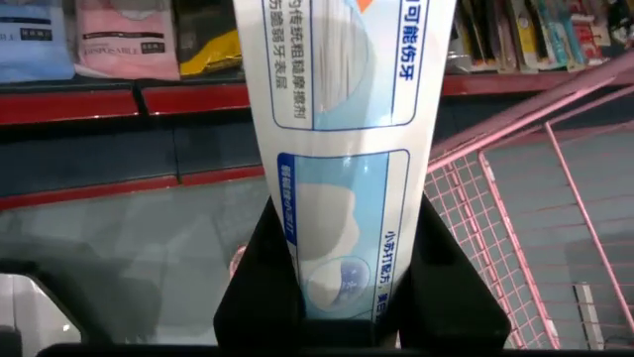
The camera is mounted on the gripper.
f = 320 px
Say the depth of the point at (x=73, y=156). 75.7 centimetres
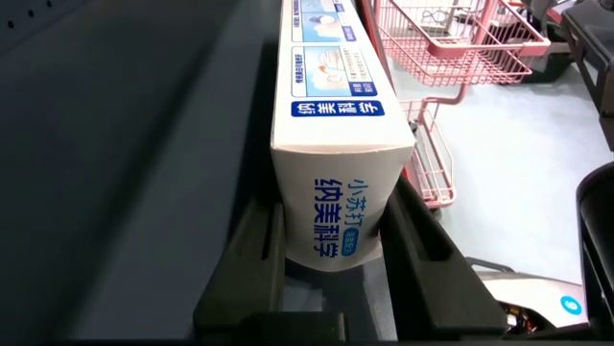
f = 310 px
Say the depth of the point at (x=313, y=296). 13.2 centimetres
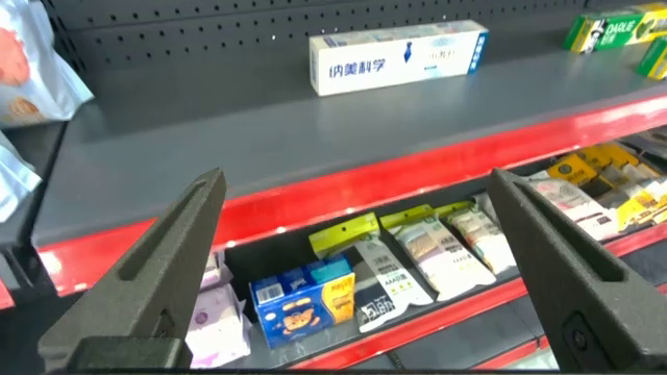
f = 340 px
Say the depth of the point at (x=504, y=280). 70.7 centimetres
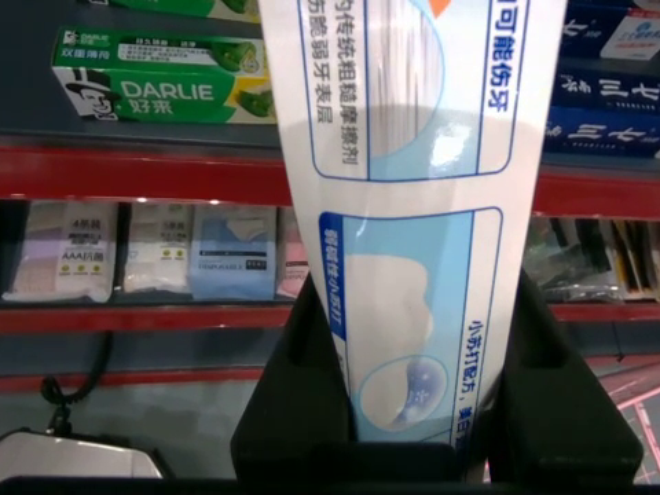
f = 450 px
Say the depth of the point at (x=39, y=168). 31.4 centimetres
